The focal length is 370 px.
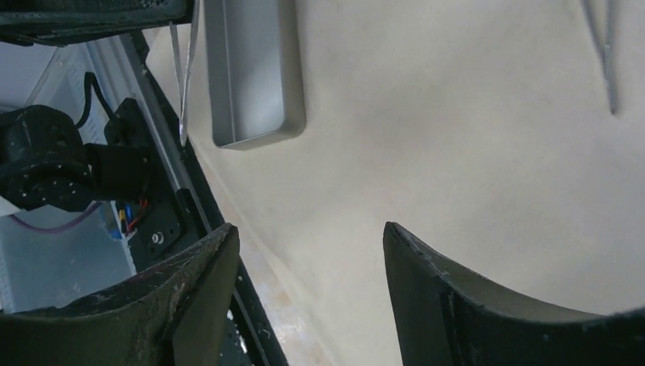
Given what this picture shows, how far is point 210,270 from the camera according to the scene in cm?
10.9

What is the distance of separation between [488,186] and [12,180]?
0.374 meters

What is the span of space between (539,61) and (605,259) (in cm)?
12.1

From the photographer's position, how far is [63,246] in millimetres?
539

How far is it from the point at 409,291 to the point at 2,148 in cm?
37.1

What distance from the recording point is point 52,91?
0.584 meters

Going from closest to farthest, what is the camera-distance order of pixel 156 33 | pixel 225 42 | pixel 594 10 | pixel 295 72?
pixel 594 10 < pixel 295 72 < pixel 225 42 < pixel 156 33

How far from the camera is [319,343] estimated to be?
0.304m

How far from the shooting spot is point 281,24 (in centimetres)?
30.7

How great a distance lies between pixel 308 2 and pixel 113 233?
1.231ft

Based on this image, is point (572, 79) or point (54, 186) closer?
point (572, 79)

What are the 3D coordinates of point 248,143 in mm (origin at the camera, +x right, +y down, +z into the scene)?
(-66, -35, 325)

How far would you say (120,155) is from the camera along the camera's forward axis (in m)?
0.397

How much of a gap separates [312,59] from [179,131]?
199mm

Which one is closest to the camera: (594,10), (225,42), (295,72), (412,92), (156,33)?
(594,10)

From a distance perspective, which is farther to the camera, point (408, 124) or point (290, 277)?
point (290, 277)

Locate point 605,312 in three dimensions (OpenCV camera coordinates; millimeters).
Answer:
(163, 75, 210)

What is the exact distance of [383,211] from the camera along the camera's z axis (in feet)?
0.901

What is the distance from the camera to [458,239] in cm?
24.6

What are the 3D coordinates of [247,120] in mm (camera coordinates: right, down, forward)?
(-73, -60, 352)

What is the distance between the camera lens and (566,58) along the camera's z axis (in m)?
0.215

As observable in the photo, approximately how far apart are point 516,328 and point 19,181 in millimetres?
383

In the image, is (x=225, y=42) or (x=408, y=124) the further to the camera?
(x=225, y=42)
